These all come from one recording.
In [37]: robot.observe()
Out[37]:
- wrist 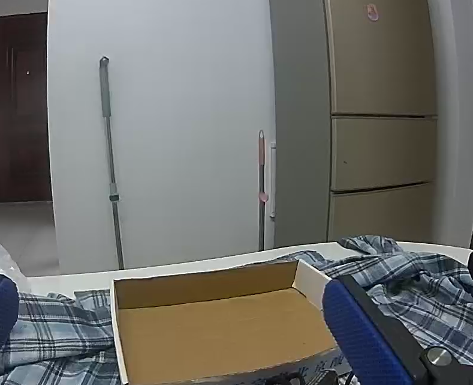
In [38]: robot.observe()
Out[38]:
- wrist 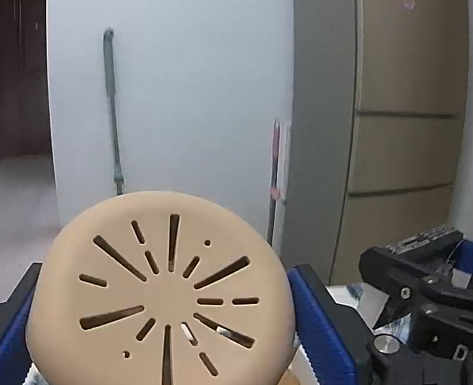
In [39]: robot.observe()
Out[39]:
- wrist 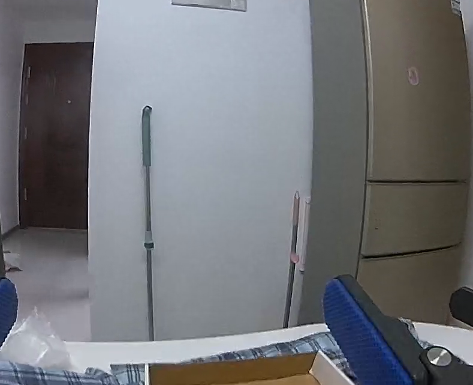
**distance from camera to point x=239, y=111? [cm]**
152.7

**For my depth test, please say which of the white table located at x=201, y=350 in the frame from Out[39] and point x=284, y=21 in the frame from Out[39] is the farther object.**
point x=284, y=21 in the frame from Out[39]

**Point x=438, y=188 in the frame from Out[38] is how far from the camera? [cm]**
122.2

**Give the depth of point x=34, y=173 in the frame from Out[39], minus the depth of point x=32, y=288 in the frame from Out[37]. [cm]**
329.3

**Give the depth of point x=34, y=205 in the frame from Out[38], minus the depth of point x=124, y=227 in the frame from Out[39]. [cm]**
111.6

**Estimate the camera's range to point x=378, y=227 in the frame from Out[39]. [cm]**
118.0

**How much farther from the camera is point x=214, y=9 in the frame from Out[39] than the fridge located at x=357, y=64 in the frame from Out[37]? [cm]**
31.9

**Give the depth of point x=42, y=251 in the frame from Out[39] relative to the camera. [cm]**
308.5

